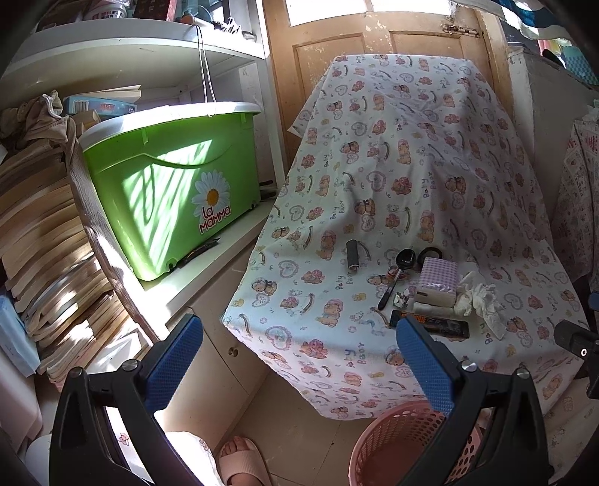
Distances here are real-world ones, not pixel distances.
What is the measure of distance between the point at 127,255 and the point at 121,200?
95mm

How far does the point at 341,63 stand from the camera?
16.65 inches

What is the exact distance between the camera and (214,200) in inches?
17.45

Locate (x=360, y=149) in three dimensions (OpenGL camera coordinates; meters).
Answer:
(0.116, 0.186, -0.388)

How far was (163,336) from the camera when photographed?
0.272 metres

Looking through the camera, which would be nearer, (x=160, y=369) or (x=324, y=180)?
(x=160, y=369)

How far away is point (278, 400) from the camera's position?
1.801 feet

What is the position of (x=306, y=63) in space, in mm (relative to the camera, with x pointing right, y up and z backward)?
(25, 602, -565)

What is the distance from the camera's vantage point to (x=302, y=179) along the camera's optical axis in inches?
18.12

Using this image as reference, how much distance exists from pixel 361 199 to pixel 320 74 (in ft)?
1.689

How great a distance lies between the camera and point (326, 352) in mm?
232

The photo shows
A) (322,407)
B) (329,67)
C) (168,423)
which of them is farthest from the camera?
(329,67)

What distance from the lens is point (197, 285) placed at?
14.03 inches

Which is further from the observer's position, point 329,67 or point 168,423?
point 329,67

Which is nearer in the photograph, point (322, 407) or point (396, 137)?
point (396, 137)

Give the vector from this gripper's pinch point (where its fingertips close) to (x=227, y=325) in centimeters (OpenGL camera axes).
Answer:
(-9.3, -6.5, -15.2)

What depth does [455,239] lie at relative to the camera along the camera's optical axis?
0.310 metres

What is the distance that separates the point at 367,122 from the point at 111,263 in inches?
19.25

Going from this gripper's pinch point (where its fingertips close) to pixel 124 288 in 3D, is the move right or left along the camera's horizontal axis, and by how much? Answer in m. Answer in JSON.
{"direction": "left", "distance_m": 0.224}

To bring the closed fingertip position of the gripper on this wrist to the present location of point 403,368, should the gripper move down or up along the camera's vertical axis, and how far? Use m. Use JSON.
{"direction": "down", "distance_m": 0.090}

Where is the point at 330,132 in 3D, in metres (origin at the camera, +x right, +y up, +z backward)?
(0.068, 0.249, -0.441)

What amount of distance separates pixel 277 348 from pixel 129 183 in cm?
30.9

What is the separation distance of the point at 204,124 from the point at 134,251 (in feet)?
0.839

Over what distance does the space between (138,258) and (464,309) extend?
0.468 meters

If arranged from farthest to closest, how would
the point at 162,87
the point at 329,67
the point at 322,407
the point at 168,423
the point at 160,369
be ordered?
the point at 162,87 → the point at 329,67 → the point at 322,407 → the point at 168,423 → the point at 160,369

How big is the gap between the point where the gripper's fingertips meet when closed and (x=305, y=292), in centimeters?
18.8

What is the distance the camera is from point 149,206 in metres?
0.301
